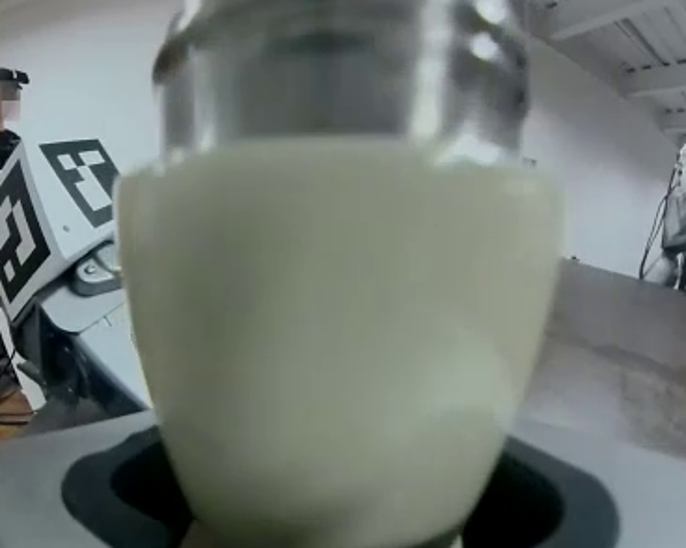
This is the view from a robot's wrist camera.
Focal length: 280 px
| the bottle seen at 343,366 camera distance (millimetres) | 41 |
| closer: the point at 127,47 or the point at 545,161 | point at 127,47 |
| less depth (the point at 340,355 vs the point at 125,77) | point at 340,355 |
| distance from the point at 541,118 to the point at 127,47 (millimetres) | 3138 |
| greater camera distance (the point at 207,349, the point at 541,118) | point at 541,118 |
